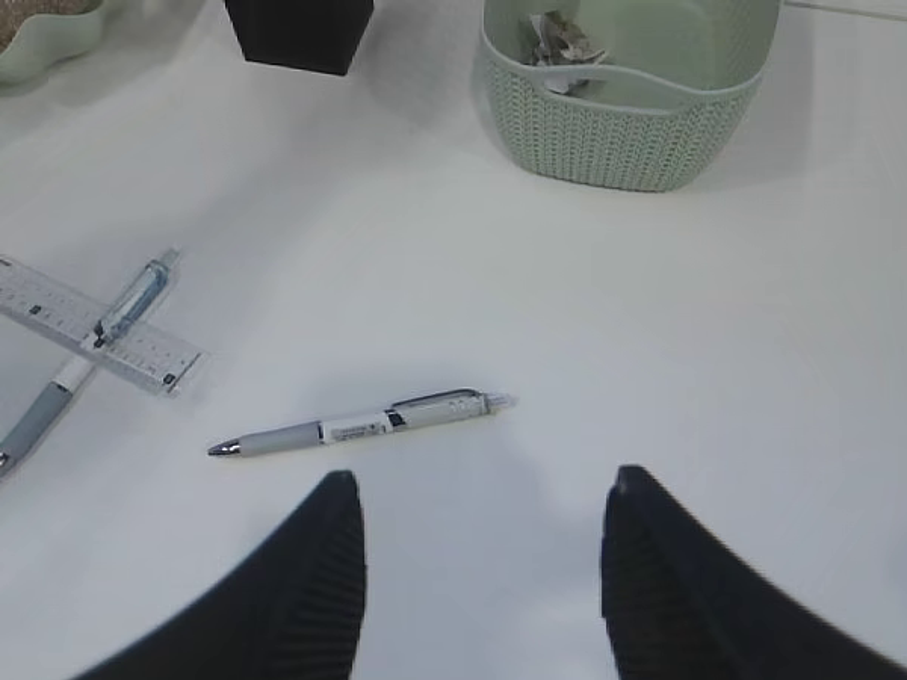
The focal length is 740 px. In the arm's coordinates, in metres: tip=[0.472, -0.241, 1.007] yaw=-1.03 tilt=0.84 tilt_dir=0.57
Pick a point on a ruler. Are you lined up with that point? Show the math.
Ruler: pixel (95, 321)
Going straight down, the gripper lands at: (486, 596)
Error right in the image ~ -0.208 m
Error up in the image ~ 0.145 m
Image right, in the arm's axes = (cos(yaw), sin(yaw)) = (cos(-1.03), sin(-1.03)) = (0.515, -0.857)
Image up, in the arm's axes = (-sin(yaw), cos(yaw)) = (0.857, 0.515)
Move = error right * image right + error up * image up = -0.208 * (0.515, -0.857) + 0.145 * (0.857, 0.515) = (0.017, 0.253) m
Goal = tip + move = (0.472, -0.241) + (0.017, 0.253) = (0.489, 0.012) m
Distance to move = sqrt(0.017**2 + 0.253**2) = 0.254 m
Lined up (within 0.02 m)? 0.254 >= 0.02, so no
